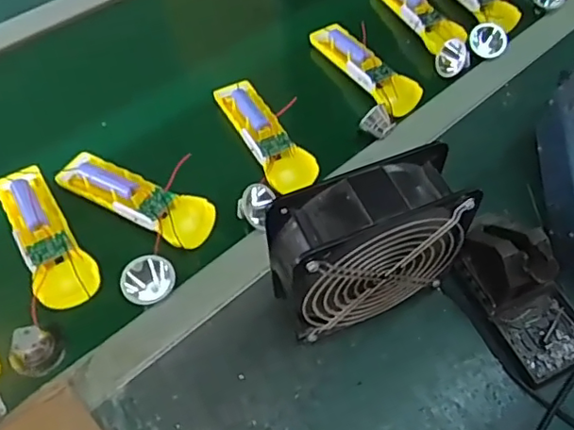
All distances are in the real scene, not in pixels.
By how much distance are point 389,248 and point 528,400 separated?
172 millimetres

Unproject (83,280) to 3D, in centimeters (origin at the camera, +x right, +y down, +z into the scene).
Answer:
(-17.0, 5.6, 48.6)

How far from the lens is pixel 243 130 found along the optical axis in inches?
22.79

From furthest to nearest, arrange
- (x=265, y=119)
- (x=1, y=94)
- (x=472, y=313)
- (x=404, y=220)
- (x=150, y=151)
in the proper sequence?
(x=1, y=94)
(x=150, y=151)
(x=265, y=119)
(x=472, y=313)
(x=404, y=220)

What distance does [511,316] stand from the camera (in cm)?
45.0

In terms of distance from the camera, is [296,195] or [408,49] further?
[408,49]

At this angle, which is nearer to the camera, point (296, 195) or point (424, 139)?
point (296, 195)

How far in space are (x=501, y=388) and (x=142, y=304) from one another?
30.6 centimetres

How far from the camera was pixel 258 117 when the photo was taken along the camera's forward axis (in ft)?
1.89

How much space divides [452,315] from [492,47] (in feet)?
1.11

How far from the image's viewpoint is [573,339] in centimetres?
42.8

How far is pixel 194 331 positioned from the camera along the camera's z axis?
474mm

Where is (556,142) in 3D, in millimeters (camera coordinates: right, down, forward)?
(247, -67, 485)

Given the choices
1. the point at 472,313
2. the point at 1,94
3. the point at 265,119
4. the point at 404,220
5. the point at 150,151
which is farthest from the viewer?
the point at 1,94

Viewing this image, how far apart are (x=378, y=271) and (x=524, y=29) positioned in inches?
16.84

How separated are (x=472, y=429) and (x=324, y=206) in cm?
20.9

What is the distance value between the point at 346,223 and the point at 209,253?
21.0 centimetres

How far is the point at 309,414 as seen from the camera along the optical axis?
0.43 m

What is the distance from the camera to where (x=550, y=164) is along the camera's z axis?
19.74 inches

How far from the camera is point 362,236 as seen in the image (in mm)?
356

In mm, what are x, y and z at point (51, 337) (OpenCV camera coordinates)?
(-192, 101, 474)

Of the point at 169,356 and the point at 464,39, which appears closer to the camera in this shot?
the point at 169,356

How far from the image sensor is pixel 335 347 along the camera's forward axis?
457 mm
